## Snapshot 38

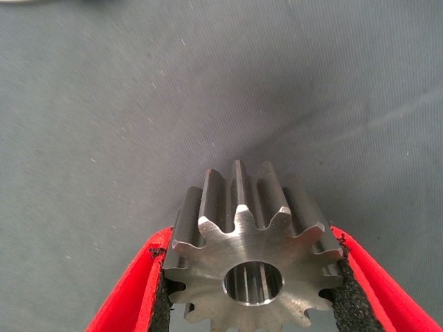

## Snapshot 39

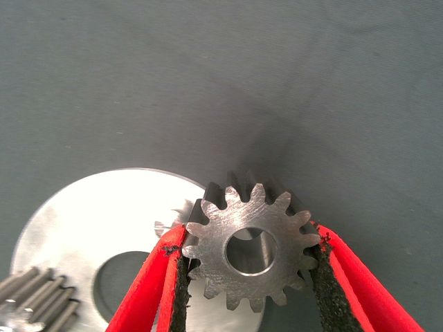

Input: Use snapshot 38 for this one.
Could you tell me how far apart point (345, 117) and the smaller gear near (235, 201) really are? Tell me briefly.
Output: Straight line: 0.087 metres.
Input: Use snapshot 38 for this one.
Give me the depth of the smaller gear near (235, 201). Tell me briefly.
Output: Estimated at 0.071 metres.
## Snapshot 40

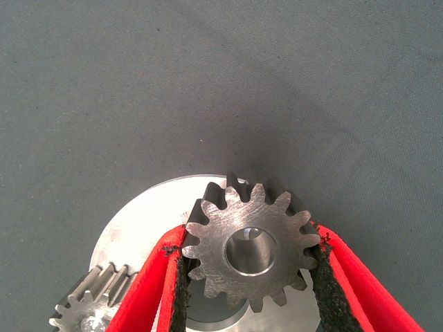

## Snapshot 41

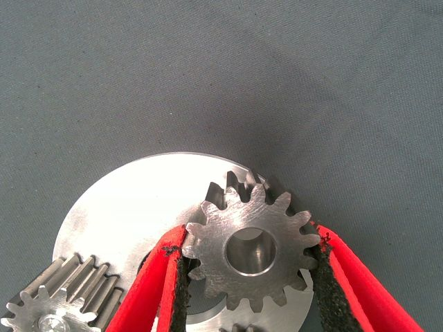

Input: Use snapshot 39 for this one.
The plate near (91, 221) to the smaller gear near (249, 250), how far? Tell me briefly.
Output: approx 0.089 metres
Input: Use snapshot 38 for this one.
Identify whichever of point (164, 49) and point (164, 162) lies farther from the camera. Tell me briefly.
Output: Probably point (164, 162).
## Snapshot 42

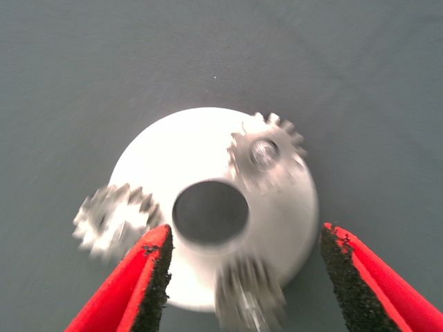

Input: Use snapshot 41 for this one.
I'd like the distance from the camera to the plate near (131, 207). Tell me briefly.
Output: 0.127 metres, roughly.
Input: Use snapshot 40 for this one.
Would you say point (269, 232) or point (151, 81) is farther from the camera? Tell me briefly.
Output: Point (151, 81) is the farther one.
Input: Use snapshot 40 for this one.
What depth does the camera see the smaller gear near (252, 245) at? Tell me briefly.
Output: Close to 0.088 metres.
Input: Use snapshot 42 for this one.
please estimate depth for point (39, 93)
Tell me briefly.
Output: Around 0.157 metres.
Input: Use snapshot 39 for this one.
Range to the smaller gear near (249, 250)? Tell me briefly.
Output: I'd estimate 0.089 metres.
